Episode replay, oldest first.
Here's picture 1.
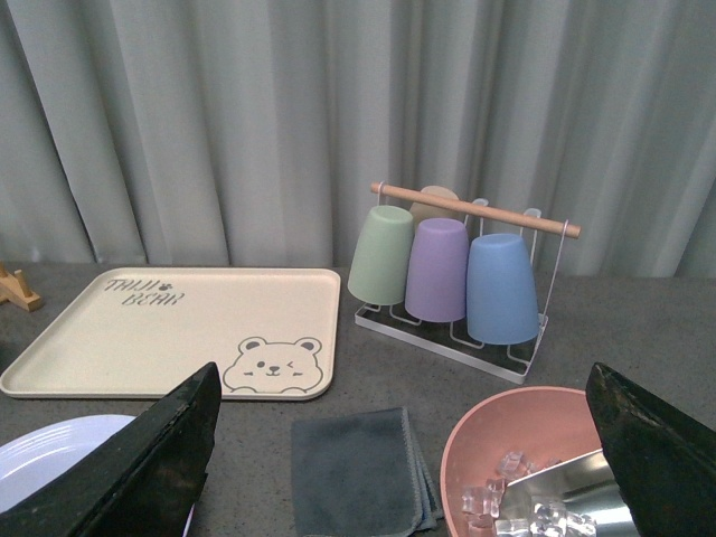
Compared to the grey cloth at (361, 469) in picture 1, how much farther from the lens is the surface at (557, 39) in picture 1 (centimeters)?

16.7 centimetres

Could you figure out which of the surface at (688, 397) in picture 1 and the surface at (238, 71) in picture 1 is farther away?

the surface at (238, 71) in picture 1

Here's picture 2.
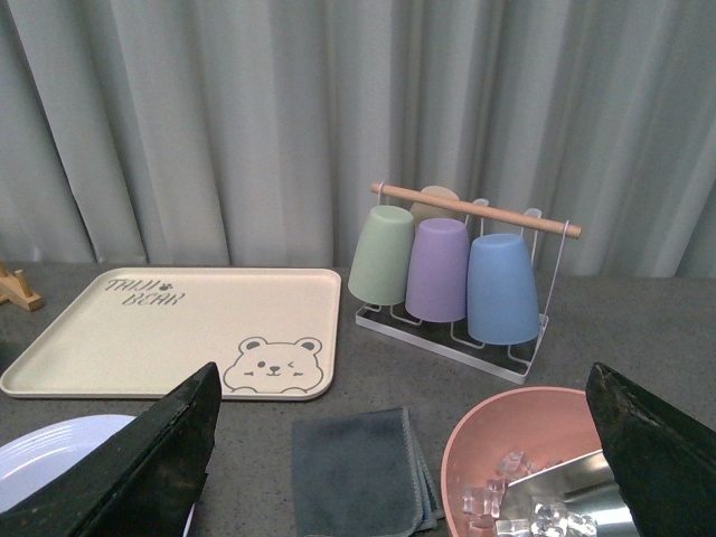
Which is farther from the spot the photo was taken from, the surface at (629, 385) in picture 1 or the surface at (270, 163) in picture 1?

the surface at (270, 163) in picture 1

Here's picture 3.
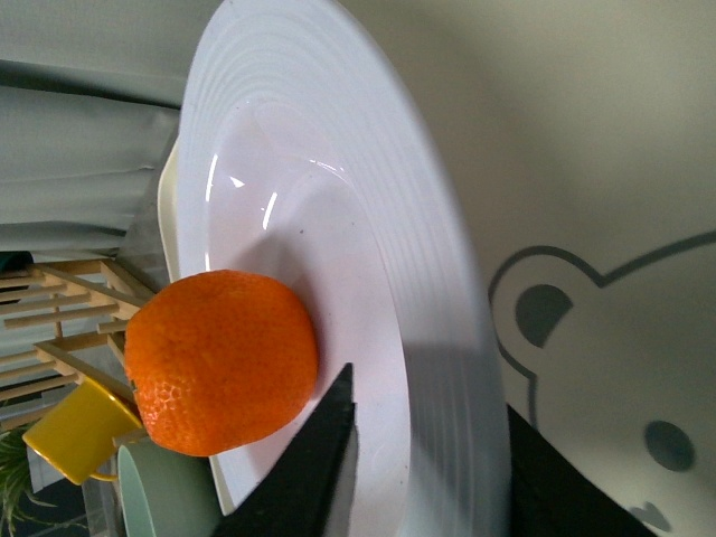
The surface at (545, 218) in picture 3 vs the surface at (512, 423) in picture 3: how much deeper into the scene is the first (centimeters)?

2.7 centimetres

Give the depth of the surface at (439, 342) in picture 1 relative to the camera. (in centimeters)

56.4 centimetres

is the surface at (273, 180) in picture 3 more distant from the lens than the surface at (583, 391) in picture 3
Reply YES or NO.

YES

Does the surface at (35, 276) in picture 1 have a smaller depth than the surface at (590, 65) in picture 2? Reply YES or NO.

NO

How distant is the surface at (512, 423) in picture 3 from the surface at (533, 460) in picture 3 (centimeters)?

0.9 centimetres

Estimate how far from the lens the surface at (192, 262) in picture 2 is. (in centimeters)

75.0 centimetres

